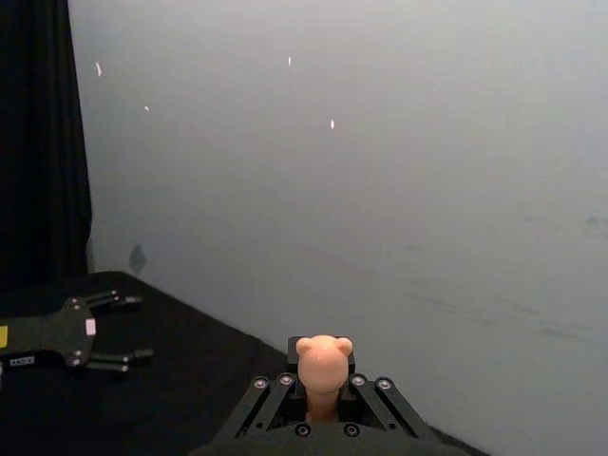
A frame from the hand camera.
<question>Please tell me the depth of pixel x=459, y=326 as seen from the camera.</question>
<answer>approximately 43.8 centimetres</answer>
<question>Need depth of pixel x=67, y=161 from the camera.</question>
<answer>approximately 87.9 centimetres</answer>
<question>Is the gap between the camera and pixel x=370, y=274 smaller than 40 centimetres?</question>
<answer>nope</answer>
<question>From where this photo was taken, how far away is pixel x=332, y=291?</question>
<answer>approximately 53.8 centimetres</answer>
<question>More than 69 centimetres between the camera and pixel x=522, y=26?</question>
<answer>nope</answer>
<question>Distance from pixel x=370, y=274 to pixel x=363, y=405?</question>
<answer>approximately 37.9 centimetres</answer>
